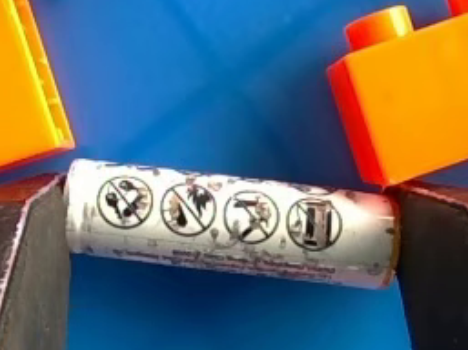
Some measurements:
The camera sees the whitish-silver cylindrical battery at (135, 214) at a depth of 10.2 cm.
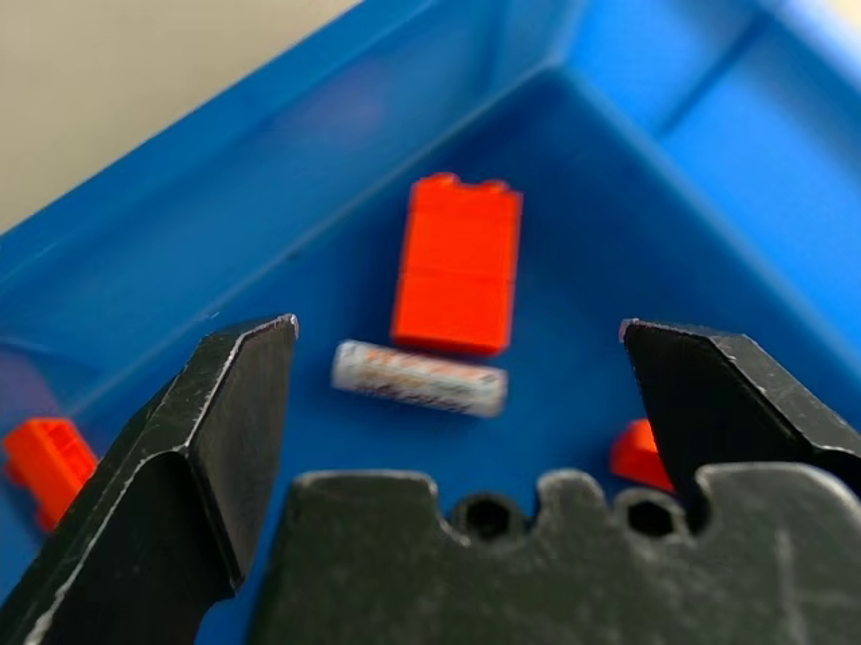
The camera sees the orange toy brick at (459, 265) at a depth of 16.9 cm.
